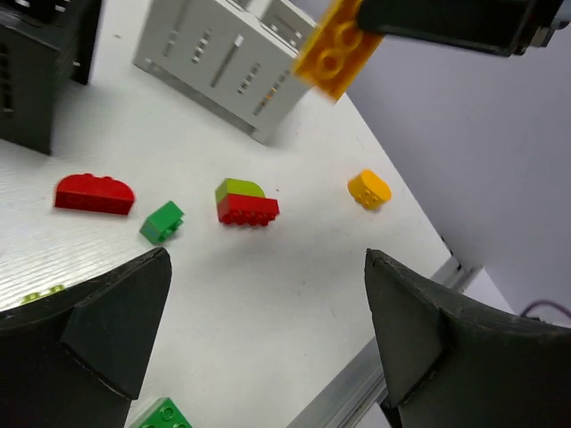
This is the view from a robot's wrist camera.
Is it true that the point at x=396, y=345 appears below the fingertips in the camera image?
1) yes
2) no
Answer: 1
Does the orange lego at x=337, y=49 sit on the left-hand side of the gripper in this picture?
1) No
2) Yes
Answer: 1
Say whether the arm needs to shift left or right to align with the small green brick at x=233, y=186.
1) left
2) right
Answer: 1
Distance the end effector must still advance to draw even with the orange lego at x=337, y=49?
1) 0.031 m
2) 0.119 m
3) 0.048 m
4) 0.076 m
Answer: 2
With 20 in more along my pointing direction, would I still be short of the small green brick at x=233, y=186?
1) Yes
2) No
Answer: 2
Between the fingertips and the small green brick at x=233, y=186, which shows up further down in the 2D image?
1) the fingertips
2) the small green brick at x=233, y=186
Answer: 1
